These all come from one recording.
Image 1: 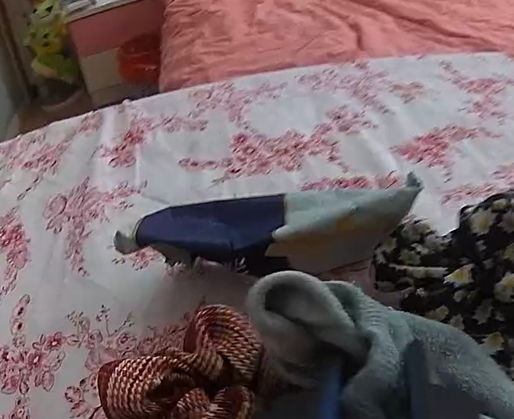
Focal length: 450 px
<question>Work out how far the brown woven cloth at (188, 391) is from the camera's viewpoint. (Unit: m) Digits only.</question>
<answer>0.137</answer>
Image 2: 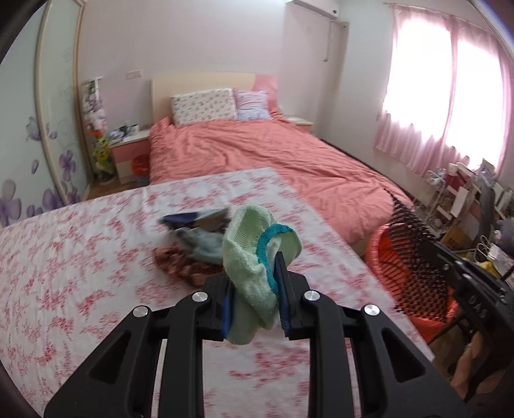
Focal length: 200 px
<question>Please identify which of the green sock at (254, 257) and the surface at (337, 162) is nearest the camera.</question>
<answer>green sock at (254, 257)</answer>
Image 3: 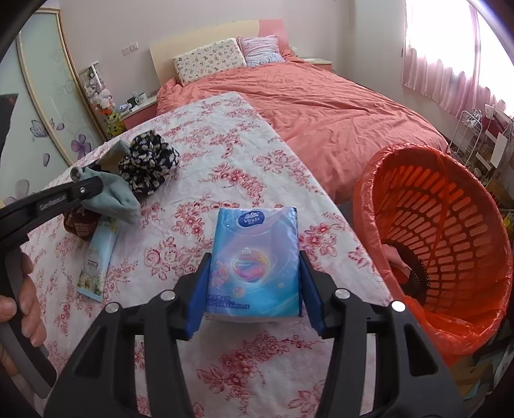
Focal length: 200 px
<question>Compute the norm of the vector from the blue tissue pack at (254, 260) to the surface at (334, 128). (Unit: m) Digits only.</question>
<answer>0.721</answer>
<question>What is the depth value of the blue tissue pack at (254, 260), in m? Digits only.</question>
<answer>0.108</answer>
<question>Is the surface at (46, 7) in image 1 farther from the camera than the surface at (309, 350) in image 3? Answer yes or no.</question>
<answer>yes</answer>
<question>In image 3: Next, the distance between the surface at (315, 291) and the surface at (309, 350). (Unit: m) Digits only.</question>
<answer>0.049</answer>
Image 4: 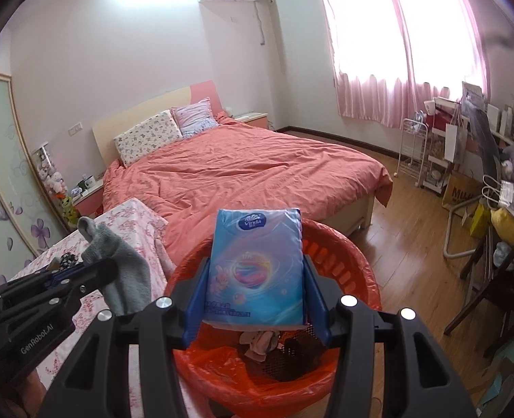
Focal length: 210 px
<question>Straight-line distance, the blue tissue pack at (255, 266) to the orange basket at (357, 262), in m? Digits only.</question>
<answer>0.192</answer>
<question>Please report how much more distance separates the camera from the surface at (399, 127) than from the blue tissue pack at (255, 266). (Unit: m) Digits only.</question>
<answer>1.542</answer>
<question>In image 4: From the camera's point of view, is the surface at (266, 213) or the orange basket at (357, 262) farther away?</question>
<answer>orange basket at (357, 262)</answer>
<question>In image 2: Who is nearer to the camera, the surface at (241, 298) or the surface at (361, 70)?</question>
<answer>surface at (241, 298)</answer>
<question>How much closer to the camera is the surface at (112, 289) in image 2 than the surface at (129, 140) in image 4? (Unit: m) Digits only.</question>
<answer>1.527</answer>
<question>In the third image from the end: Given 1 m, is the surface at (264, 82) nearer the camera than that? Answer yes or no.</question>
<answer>no</answer>
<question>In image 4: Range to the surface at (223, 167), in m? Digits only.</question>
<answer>1.226</answer>
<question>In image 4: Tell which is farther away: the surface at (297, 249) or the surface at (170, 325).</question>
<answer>surface at (297, 249)</answer>
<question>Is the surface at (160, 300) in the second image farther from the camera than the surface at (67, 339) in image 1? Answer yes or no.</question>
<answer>yes</answer>
